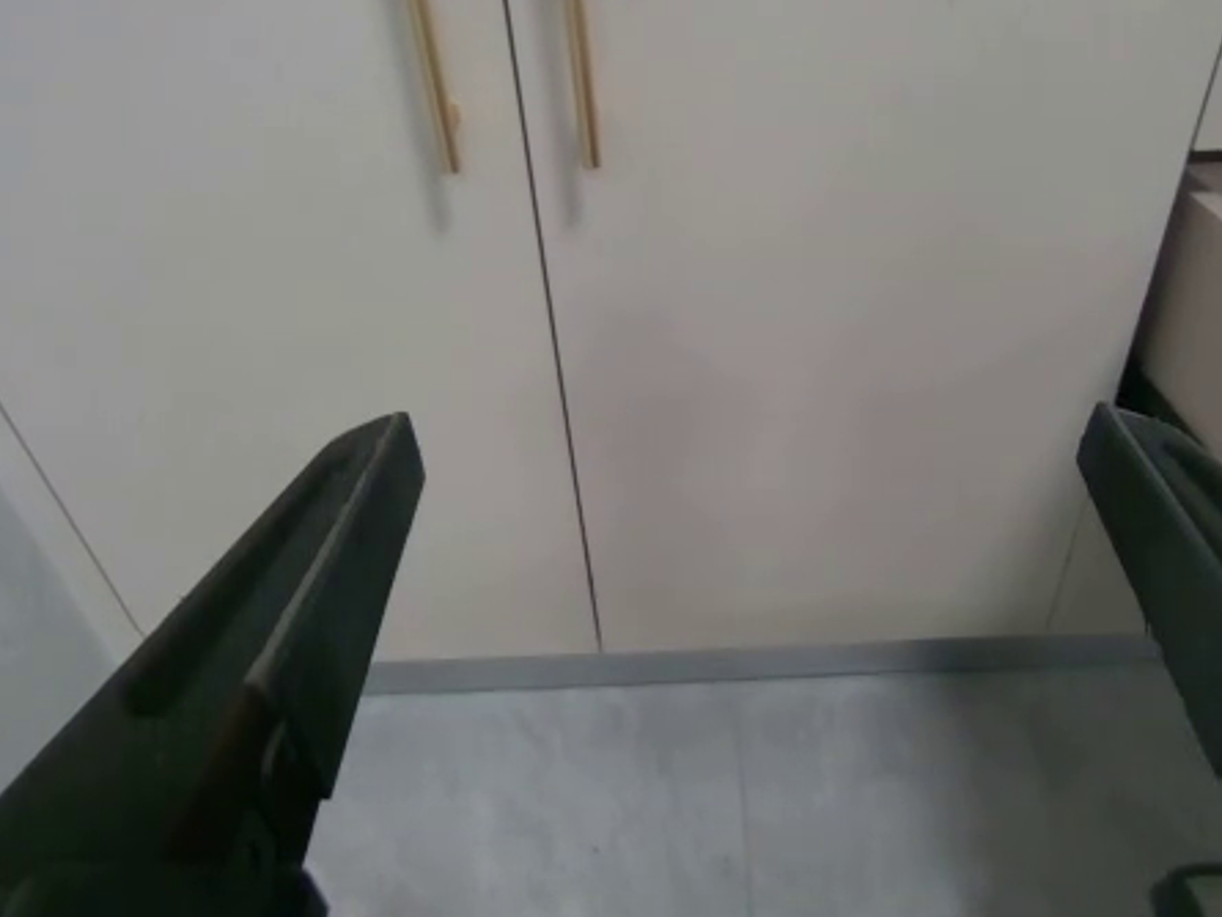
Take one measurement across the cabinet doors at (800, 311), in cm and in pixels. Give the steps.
Real span ~ 40.4 cm
Endpoints: (556, 311), (1135, 311)
Span in the image = 1135 - 556 = 579 px
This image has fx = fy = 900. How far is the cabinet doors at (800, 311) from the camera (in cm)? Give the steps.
Distance = focal length * real span / span in the image = 900 * 40.4 / 579 = 62.8 cm
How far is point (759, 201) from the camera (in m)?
0.570
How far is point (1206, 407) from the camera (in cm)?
58.4
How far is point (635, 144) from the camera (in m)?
0.546
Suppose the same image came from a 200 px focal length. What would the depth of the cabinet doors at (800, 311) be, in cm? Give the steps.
Distance = focal length * real span / span in the image = 200 * 40.4 / 579 = 14.0 cm
